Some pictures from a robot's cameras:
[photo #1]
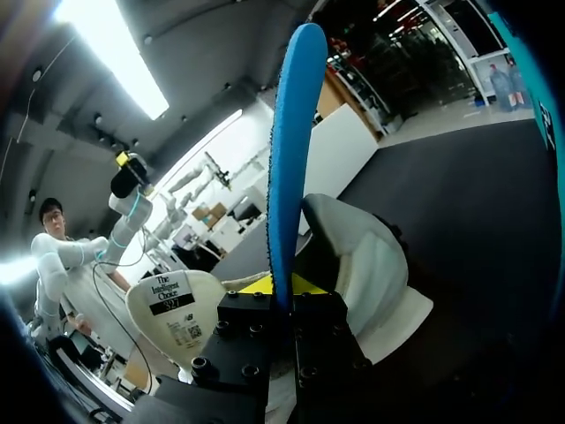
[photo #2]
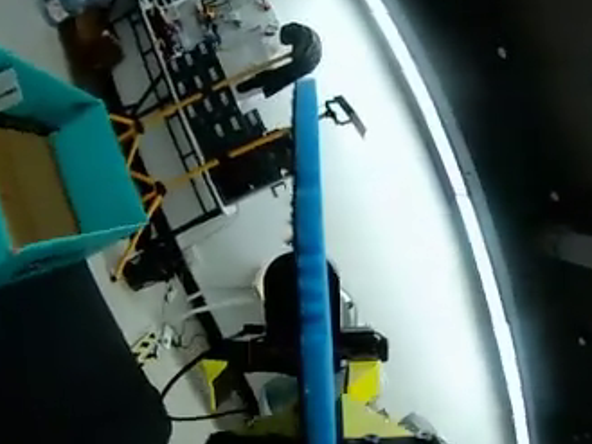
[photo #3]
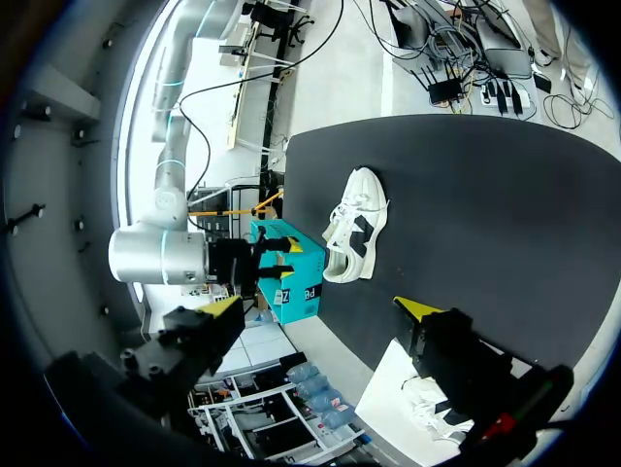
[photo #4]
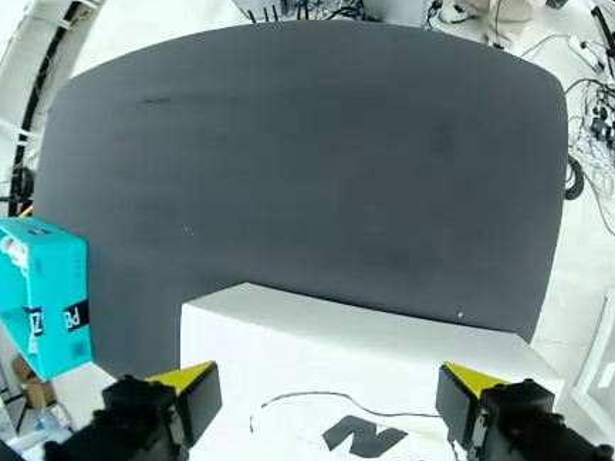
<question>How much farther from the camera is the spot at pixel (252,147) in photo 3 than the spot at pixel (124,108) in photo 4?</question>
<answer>8.6ft</answer>
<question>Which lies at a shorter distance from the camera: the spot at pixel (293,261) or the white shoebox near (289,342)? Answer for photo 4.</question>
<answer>the white shoebox near (289,342)</answer>
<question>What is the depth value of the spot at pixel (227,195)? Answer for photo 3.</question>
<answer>9.0ft</answer>
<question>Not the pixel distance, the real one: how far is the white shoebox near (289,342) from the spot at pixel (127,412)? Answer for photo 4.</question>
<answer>0.6ft</answer>
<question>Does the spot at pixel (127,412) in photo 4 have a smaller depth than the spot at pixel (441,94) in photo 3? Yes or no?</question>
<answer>yes</answer>
